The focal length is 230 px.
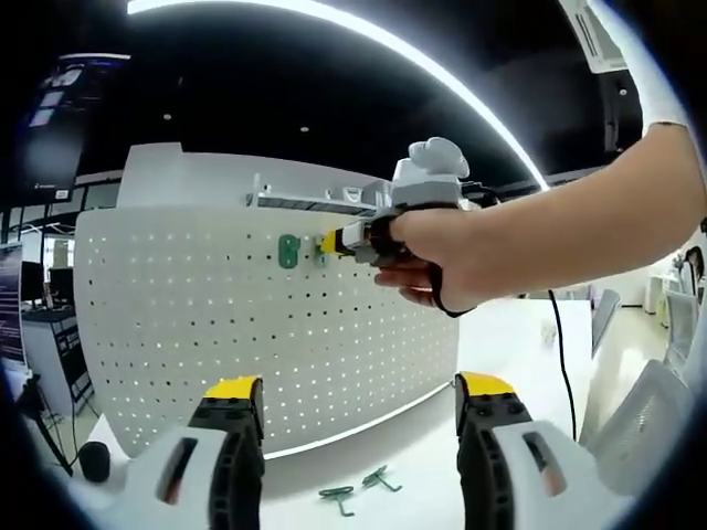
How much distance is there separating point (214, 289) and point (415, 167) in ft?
0.842

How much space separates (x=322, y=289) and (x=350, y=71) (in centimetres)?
220.3

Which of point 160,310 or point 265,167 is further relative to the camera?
point 265,167

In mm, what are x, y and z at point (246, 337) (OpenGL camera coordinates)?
(-136, -84, -259)

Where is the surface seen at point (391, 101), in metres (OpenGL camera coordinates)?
(0.371, 1.785, -1.989)

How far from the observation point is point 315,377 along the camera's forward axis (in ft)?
1.012

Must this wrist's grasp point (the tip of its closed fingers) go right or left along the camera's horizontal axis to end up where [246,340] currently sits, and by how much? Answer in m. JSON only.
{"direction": "left", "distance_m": 0.134}

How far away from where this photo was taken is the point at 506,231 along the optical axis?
117 mm

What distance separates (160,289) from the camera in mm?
200

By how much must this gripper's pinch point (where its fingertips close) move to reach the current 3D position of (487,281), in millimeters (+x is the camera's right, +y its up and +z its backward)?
(86, 43, -7)

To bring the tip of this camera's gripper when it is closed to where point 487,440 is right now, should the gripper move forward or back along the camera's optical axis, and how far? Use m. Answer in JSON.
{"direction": "back", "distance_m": 0.075}

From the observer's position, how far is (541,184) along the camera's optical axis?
3.356 metres

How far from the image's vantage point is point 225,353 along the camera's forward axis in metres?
0.242

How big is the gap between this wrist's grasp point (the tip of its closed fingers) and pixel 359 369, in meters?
0.252

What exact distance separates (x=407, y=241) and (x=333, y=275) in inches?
6.45

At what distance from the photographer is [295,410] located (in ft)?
0.946

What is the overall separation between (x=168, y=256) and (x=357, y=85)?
235.0cm

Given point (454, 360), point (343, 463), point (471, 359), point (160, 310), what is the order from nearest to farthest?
point (160, 310)
point (343, 463)
point (454, 360)
point (471, 359)

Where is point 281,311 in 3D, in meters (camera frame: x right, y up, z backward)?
(-0.097, -0.054, -0.286)

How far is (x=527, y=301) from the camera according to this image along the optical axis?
57.74 inches

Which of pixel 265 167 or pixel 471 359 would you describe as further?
pixel 265 167

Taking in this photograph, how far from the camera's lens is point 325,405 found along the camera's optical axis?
0.315 m

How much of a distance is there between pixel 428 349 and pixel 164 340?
18.03 inches

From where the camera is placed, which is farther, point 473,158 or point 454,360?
point 473,158

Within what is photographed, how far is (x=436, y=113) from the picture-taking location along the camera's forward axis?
2165mm

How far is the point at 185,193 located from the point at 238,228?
8.823 feet

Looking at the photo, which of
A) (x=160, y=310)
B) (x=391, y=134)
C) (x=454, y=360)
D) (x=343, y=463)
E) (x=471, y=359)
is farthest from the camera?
(x=391, y=134)
